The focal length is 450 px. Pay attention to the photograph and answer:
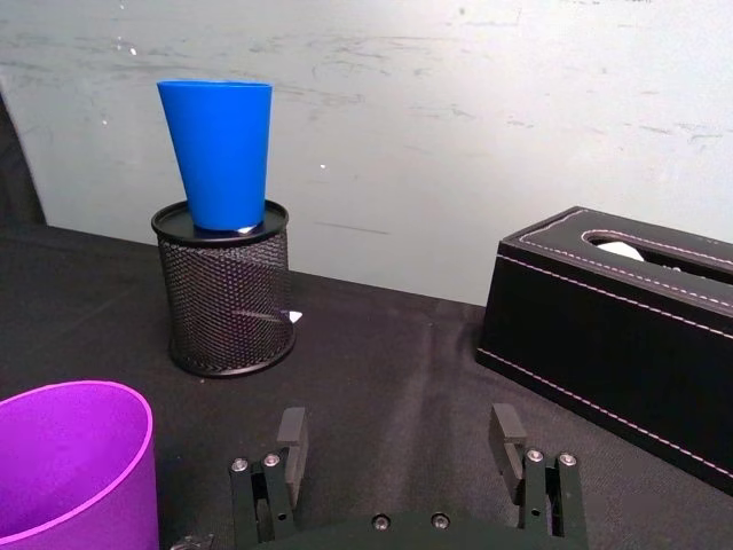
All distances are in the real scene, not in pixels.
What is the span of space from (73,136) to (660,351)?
3.098 feet

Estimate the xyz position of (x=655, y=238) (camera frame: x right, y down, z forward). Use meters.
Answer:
(0.204, -0.026, 0.315)

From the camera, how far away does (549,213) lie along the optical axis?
60.7 centimetres

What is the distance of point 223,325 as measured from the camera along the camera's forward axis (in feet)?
0.926

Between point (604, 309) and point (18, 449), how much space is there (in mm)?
279

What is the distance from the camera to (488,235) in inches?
25.49

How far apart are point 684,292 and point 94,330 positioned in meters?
0.387

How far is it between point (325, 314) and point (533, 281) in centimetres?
17.2

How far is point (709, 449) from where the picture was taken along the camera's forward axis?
0.239 m

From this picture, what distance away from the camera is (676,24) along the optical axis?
48.4 cm

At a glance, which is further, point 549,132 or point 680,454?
point 549,132

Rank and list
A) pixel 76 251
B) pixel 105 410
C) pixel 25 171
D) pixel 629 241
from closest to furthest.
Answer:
pixel 105 410, pixel 629 241, pixel 76 251, pixel 25 171

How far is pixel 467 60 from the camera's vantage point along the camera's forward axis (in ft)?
1.839

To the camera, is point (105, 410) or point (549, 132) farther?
point (549, 132)

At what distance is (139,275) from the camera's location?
0.423 meters

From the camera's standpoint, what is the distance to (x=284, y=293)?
0.307m

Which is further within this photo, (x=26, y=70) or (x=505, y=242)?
(x=26, y=70)

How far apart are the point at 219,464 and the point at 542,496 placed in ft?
0.561

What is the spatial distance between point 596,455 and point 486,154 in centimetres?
43.6

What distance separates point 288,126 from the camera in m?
0.674

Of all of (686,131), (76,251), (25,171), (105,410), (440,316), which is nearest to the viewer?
(105,410)

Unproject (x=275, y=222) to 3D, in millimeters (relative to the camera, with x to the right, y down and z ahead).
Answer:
(-57, -33, 283)

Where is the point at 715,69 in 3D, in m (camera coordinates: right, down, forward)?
(0.381, -0.226, 0.489)
